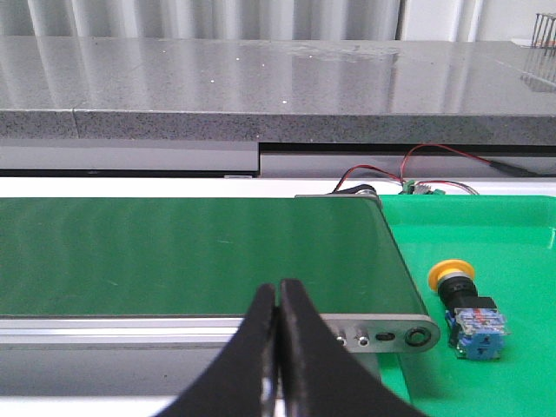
The button at pixel (467,304) lies ahead of the gripper tips, along the gripper axis, by 0.178 metres.
The green tray at pixel (512,243) has a depth from the camera of 0.446 metres.
To center on the button at pixel (467,304), the arm must translate right.
To line the gripper up with the green tray at pixel (512,243), it needs to move 0.241 metres right.
